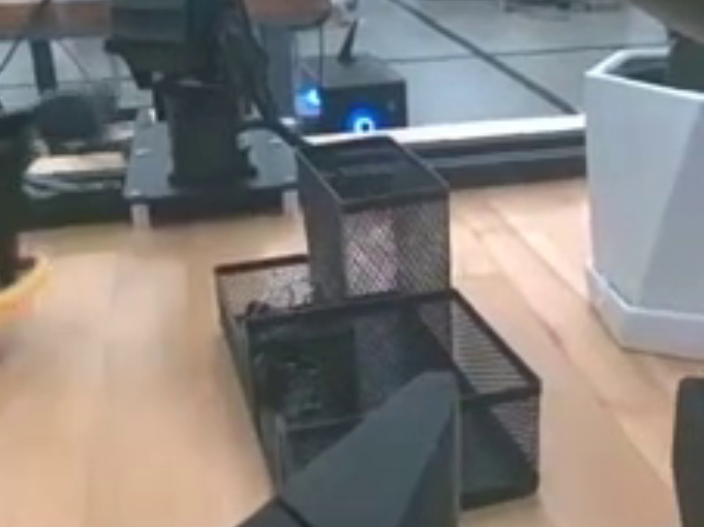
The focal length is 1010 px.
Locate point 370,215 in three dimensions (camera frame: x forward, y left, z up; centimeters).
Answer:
(43.5, -0.9, 2.1)

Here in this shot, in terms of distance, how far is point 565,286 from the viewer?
621 millimetres

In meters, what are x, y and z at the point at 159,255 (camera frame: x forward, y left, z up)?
(0.708, 0.129, 0.005)

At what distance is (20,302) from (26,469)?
0.13m

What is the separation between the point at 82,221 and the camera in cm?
76.7

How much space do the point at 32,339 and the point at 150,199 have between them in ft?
0.61

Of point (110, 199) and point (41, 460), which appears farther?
point (110, 199)

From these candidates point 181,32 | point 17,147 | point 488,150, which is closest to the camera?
point 17,147

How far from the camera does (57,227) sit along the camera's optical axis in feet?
2.50

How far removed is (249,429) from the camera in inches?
19.12

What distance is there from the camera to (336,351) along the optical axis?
1.435ft

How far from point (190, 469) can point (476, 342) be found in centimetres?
13.9

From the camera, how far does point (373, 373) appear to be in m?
0.44

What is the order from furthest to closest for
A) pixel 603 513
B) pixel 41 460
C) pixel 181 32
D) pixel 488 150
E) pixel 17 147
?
1. pixel 488 150
2. pixel 181 32
3. pixel 17 147
4. pixel 41 460
5. pixel 603 513

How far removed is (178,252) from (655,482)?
39.2cm

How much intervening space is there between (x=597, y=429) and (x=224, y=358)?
20.8 centimetres

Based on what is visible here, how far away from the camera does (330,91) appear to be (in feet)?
10.01

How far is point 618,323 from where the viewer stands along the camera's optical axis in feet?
1.75

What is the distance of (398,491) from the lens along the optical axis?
7.8cm

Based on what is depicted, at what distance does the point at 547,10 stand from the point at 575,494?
15.129ft

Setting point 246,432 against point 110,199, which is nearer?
point 246,432

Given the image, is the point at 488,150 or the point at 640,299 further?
the point at 488,150

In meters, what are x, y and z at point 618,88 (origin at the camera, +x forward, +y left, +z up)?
(0.501, -0.137, 0.090)
